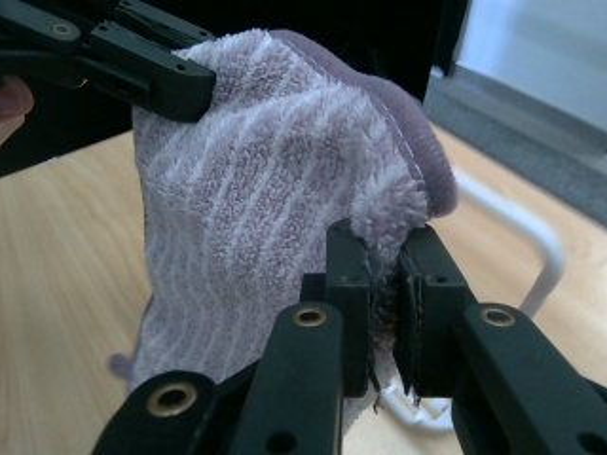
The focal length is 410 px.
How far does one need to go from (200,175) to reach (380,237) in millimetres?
75

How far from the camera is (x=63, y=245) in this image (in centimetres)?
41.2

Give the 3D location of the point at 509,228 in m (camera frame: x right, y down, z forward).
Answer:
(0.202, 0.001, 0.388)

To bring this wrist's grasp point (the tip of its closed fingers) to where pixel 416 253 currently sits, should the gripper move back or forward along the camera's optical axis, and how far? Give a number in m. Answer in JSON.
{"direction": "back", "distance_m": 0.028}

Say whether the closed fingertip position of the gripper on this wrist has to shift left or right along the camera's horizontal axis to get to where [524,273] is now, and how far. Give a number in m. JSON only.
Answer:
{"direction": "right", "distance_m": 0.181}

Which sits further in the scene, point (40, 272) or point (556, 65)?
point (556, 65)

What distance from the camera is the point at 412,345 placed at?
0.250 ft

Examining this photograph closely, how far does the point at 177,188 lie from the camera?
14.7 centimetres

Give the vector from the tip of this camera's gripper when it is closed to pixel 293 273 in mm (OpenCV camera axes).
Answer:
(-22, 6, 1)

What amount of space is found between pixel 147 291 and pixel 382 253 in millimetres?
323

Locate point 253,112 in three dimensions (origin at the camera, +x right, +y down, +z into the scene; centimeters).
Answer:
(-1.6, -3.6, 13.2)

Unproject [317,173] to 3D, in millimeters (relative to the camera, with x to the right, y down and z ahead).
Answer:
(4, -14, 109)

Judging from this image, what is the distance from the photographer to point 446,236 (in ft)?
1.284

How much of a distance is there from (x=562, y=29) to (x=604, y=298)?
4.569 ft

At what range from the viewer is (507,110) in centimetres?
161.6

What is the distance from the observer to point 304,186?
11.3cm

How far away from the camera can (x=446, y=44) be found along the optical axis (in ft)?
5.772

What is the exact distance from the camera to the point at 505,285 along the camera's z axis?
13.73 inches

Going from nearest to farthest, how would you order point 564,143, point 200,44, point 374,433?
point 200,44
point 374,433
point 564,143

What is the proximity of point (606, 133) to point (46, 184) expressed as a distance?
1.658 meters

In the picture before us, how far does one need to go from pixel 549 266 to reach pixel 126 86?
14.02 inches

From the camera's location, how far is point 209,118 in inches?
5.86

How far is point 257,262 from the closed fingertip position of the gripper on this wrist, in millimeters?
35

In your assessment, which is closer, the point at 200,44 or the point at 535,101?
the point at 200,44

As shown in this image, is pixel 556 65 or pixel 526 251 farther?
pixel 556 65

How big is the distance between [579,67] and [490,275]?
4.612 feet

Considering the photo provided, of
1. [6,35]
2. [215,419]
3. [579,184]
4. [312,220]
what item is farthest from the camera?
[579,184]
